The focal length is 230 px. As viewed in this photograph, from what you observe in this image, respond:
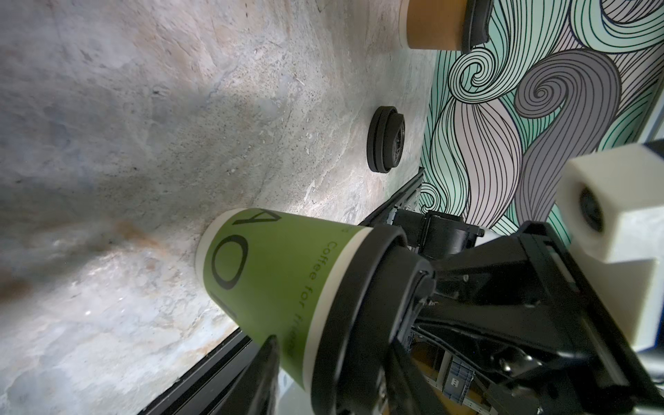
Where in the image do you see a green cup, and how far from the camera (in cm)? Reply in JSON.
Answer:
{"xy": [273, 273], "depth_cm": 10.6}

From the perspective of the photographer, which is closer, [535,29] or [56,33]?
[56,33]

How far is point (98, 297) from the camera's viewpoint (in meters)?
0.109

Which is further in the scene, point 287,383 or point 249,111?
point 287,383

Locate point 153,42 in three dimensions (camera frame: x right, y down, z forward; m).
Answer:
(-0.079, -0.073, 0.106)

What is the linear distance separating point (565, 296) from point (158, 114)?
0.232 metres

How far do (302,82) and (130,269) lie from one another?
6.54 inches

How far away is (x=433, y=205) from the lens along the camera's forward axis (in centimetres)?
72.8

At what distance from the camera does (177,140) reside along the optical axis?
123 millimetres

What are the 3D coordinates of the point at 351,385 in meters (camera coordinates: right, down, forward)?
(0.009, 0.056, 0.081)

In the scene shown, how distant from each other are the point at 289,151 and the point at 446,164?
2.010ft

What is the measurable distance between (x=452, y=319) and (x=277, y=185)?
14.9 centimetres

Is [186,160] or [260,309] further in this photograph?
[186,160]

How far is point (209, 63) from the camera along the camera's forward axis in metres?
0.128

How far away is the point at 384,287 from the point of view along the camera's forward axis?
8.7 cm

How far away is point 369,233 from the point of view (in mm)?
100

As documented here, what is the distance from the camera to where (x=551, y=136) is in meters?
0.538

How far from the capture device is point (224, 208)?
15.5 cm
